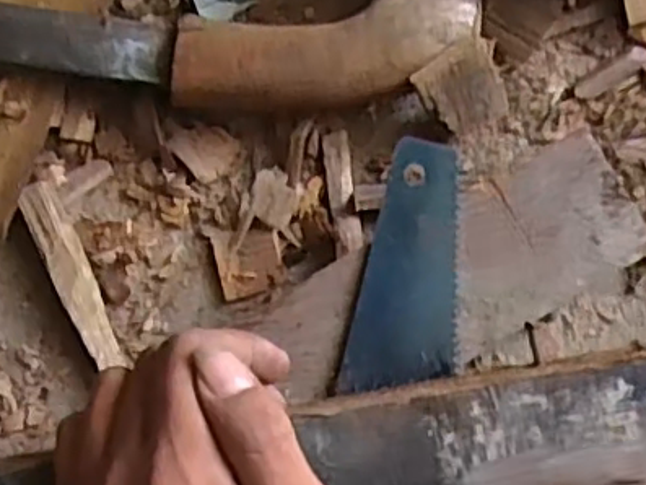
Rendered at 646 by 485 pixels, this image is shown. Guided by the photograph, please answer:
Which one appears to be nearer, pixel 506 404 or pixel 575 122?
pixel 506 404

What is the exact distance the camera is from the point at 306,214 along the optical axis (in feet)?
1.336

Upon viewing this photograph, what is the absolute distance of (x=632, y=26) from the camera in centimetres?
42.0

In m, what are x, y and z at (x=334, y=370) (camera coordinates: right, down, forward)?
(0.005, 0.052, 0.374)

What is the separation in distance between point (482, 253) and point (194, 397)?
6.27 inches

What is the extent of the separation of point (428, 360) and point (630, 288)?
10.0cm

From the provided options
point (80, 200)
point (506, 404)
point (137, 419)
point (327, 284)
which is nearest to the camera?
point (137, 419)

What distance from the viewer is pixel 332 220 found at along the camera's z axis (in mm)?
406

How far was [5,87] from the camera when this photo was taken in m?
0.407

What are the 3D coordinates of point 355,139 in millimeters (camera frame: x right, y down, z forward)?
(14, -47, 418)

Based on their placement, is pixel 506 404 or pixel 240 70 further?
pixel 240 70

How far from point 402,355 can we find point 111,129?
167 millimetres

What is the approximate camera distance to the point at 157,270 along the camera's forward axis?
409 millimetres

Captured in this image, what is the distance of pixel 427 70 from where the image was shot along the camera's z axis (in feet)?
1.271

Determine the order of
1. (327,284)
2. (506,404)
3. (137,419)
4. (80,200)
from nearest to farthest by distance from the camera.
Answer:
(137,419), (506,404), (327,284), (80,200)

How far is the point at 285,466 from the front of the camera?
0.256m

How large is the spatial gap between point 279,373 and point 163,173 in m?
0.144

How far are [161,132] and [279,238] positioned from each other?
7.1 centimetres

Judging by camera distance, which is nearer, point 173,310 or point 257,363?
point 257,363

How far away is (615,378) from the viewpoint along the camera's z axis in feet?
1.034

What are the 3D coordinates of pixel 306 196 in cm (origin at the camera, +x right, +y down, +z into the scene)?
(-0.7, -2.1, 40.7)

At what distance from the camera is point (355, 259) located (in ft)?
1.233

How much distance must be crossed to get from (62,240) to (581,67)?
9.65 inches
